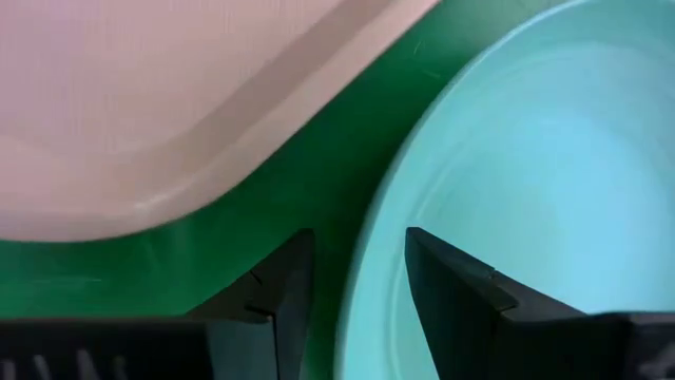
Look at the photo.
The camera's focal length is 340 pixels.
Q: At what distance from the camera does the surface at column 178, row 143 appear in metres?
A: 0.112 meters
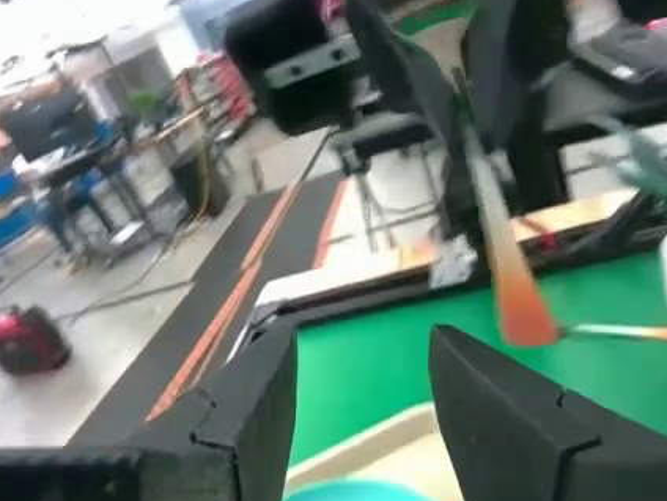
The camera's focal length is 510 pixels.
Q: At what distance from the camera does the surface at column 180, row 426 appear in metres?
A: 0.062 meters
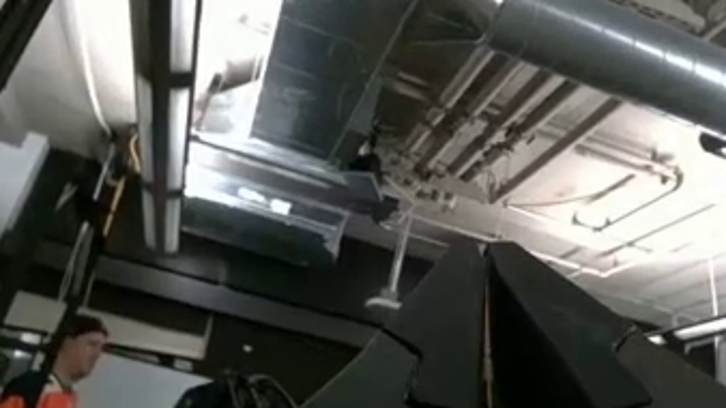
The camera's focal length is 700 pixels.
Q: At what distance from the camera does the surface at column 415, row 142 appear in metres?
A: 3.634 meters
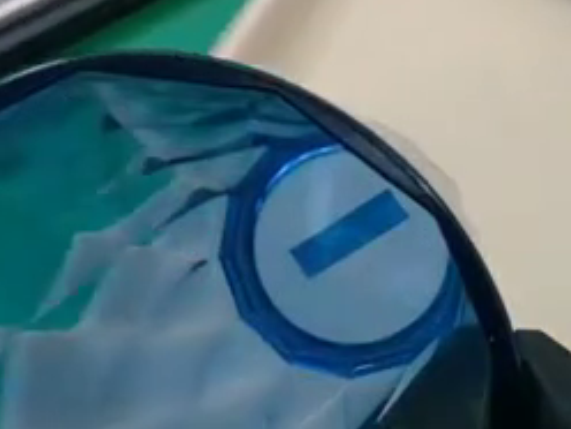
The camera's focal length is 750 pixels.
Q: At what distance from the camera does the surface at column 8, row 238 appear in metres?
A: 0.135 meters
